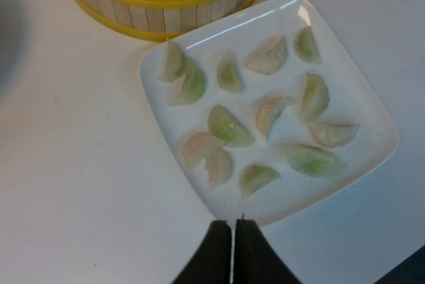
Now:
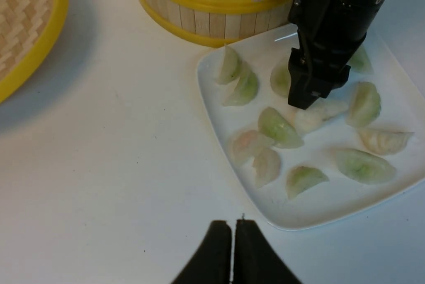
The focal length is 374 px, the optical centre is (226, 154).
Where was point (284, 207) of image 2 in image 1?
[237, 209]
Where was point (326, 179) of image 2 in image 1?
[278, 176]
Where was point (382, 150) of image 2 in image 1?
[331, 144]
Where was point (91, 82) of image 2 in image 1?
[22, 87]
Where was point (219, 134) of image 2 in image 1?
[167, 137]
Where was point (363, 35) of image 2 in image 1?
moved
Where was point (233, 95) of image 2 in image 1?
[179, 94]
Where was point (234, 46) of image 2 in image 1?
[178, 41]
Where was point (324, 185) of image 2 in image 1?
[276, 183]
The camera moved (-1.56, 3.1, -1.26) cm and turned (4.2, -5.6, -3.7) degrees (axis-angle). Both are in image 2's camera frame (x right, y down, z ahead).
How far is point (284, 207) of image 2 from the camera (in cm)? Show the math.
In image 1: (237, 209)
Lens distortion: small
Corrected for the turn = (237, 209) rotated by (-4.2, 5.6, 3.7) degrees = (270, 240)
Parallax in y = 240 - 207 = 33 px
Pixels from centre = 240 - 154 = 86 px
Depth = (focal length * move down - pixels from centre * move ahead) / parallax = (374 * 3.1 - 86 * (-1.26)) / 33 = (1159.4 - (-108.36)) / 33 = 1267.76 / 33 = 38.4 cm
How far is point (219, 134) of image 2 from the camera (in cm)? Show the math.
In image 1: (167, 137)
Lens distortion: small
Corrected for the turn = (167, 137) rotated by (-4.2, 5.6, 3.7) degrees = (204, 162)
Parallax in y = 162 - 134 = 28 px
Pixels from centre = 162 - 154 = 8 px
Depth = (focal length * move down - pixels from centre * move ahead) / parallax = (374 * 3.1 - 8 * (-1.26)) / 28 = (1159.4 - (-10.08)) / 28 = 1169.48 / 28 = 41.8 cm
